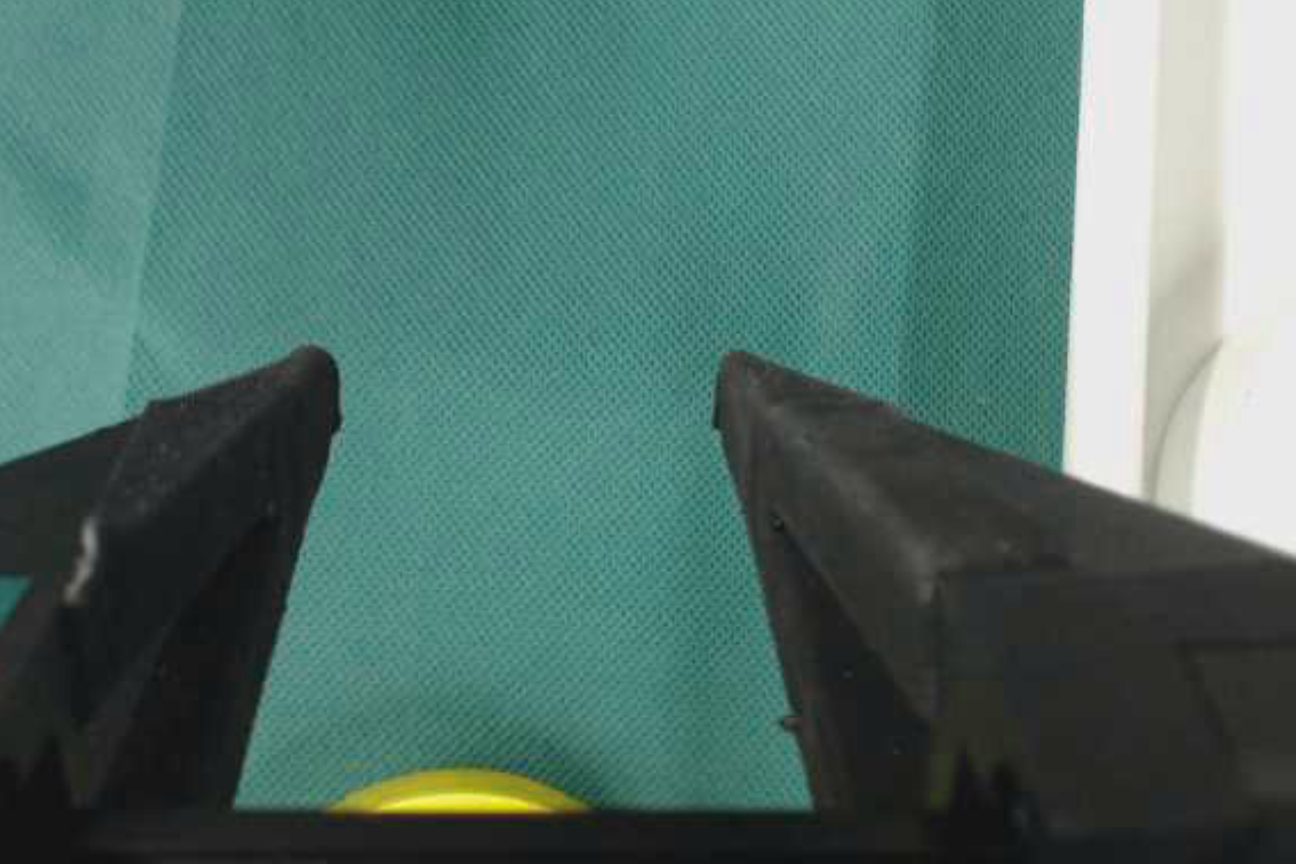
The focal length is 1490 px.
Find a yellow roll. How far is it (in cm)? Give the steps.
Location: (456, 792)
Edges: (350, 792), (563, 792)
Size in pixels = 563 - 350 = 213 px
Actual size ≈ 3.3 cm
Distance = focal length × actual size / size in pixels = 1490 × 3.3 / 213 = 23.1 cm
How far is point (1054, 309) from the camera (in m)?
0.249
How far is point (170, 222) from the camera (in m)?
0.242
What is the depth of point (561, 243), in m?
0.246
